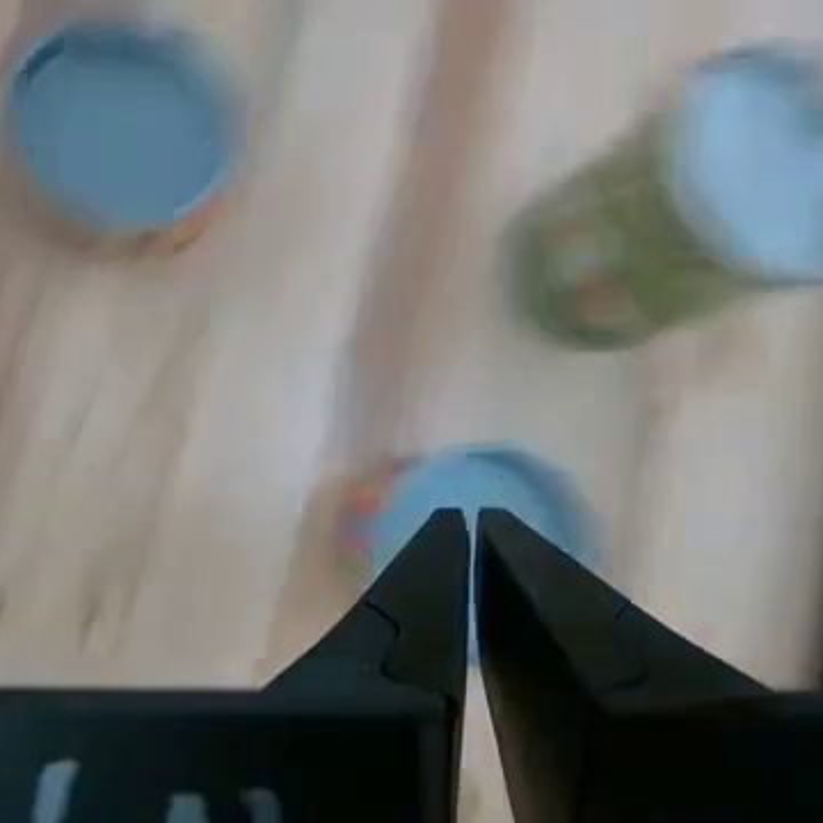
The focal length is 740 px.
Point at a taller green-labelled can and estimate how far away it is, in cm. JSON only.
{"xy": [721, 209], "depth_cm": 19.0}
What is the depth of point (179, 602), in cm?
23.1
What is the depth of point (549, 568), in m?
0.08
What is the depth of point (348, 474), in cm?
25.2
